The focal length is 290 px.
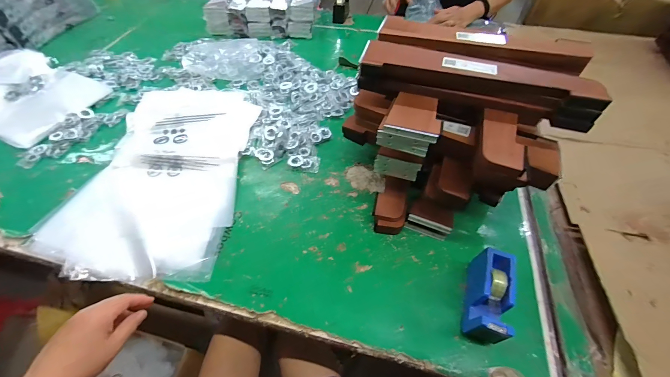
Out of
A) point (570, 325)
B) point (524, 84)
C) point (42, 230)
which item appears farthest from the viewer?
point (42, 230)

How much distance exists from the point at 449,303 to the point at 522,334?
11.6cm

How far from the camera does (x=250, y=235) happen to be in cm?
57.3

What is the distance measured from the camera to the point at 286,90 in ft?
2.763

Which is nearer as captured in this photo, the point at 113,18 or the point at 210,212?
the point at 210,212

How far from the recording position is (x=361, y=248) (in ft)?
1.803

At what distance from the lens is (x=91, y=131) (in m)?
0.755

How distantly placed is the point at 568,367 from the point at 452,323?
17.1cm

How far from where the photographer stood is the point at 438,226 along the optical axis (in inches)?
21.17

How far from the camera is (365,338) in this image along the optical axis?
46.0 centimetres

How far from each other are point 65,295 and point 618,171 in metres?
1.658

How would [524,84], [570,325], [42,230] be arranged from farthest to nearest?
[42,230], [570,325], [524,84]

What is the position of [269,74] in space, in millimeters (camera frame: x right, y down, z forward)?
(-198, -349, 881)

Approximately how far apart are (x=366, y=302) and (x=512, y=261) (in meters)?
0.243

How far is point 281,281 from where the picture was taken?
1.684 feet

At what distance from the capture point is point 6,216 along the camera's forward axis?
604mm

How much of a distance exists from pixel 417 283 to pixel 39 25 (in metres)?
1.532

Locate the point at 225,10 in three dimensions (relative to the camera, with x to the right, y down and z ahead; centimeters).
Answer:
(-38.5, -62.4, 101.2)

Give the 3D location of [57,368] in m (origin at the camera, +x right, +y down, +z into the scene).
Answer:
(-0.304, 0.197, 0.316)

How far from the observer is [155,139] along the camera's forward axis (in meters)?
0.707

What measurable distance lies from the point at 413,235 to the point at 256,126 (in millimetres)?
477

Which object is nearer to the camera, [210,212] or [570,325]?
[570,325]
